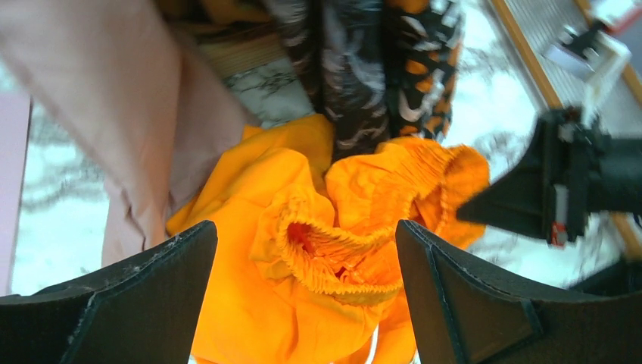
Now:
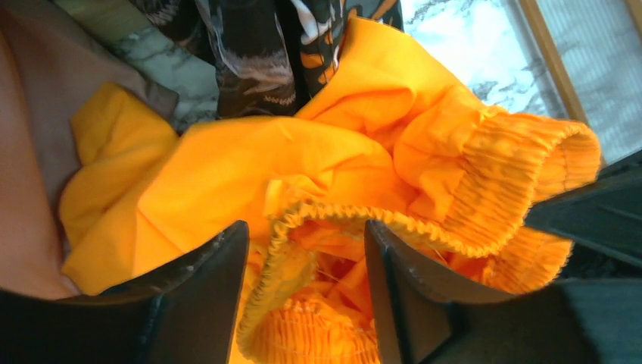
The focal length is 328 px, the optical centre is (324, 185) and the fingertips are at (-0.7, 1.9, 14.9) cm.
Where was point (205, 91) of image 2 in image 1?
[283, 116]
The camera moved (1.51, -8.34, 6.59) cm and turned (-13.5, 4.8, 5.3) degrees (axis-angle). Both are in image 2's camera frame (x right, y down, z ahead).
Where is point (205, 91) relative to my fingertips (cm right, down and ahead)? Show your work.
Same point in image 1: (283, 116)
Lens distortion: small
With the camera's turn undone = (283, 116) rotated by (13.5, -4.8, -5.3) degrees = (239, 34)
Parallax in y = 34 - 91 = -57 px
Pixels from centre = 34 - 185 = -151 px
Depth = (focal length × move down - pixels from centre × move ahead) / parallax = (328 × (-8.34) - (-151) × 6.59) / (-57) = (-2735.52 - (-995.09)) / (-57) = -1740.43 / (-57) = 30.5 cm
Right of the camera = (x - centre x) × depth / focal length = (205 - 324) × 30.5 / 328 = -11.1 cm
Down from the camera = (y - centre y) × depth / focal length = (91 - 185) × 30.5 / 328 = -8.7 cm
Offset = (right, down, depth) - fingertips = (-11.1, -8.7, 30.5) - (-0.7, 1.9, 14.9) = (-10.4, -10.6, 15.6) cm
If I closed now, would that point be between the fingertips? no
